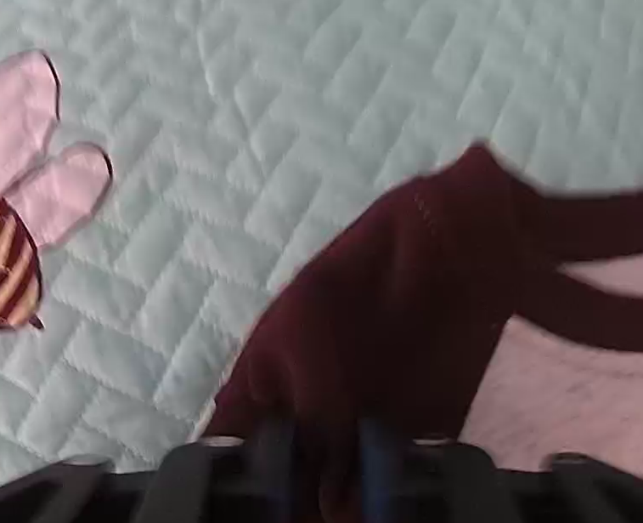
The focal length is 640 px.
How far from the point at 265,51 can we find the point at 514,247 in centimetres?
12.5

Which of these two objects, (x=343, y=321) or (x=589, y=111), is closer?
(x=343, y=321)

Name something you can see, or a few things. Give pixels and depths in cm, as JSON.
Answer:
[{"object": "mint quilted bedspread", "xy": [250, 25], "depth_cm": 24.0}]

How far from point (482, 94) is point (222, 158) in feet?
0.329

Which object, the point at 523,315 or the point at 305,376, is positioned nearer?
the point at 305,376

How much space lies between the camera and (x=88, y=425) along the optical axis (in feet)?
0.548

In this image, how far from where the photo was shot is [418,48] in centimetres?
23.7

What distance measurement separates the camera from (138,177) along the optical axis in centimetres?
20.6

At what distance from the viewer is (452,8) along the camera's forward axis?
25.1 cm

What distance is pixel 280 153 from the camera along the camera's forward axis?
0.212 meters

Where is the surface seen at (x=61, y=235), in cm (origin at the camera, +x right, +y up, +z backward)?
(-8.5, 0.8, -19.5)

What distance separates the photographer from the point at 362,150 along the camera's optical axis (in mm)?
213

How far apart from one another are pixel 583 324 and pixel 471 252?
0.040m

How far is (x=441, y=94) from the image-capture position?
22.7 centimetres

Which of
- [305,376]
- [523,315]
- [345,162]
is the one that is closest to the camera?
[305,376]

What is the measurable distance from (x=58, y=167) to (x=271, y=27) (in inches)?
3.94

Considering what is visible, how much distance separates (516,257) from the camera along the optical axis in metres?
0.172

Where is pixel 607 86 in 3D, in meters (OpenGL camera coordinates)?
(0.118, 0.072, -0.234)
